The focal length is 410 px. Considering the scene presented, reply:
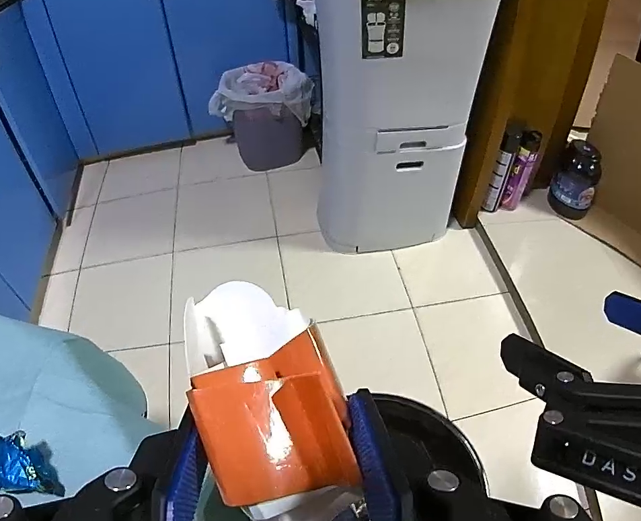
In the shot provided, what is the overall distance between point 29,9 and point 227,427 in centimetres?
146.5

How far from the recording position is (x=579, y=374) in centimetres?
12.9

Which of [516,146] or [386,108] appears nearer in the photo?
[386,108]

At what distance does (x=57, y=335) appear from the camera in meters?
0.27

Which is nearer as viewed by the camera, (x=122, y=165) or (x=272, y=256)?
(x=272, y=256)

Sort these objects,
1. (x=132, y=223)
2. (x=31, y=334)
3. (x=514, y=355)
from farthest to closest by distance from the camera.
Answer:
(x=132, y=223) → (x=31, y=334) → (x=514, y=355)

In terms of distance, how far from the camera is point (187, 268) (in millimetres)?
1080

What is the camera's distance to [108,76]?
1175mm

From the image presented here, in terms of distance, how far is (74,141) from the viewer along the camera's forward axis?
1318mm

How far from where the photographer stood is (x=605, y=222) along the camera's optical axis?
3.888ft

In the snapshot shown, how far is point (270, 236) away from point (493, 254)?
631mm

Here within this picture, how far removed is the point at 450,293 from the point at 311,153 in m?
0.69

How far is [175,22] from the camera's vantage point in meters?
1.10

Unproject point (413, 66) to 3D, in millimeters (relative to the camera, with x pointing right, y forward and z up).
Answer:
(185, 735, 377)

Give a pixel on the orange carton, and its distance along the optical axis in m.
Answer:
(274,418), 0.090 m

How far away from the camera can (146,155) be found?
4.742 feet

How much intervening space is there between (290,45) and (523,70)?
752 millimetres

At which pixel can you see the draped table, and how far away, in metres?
(25, 371), 0.240 metres

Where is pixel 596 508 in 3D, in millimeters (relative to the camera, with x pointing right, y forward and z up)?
(632, 645, -514)

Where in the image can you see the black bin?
[456,465]
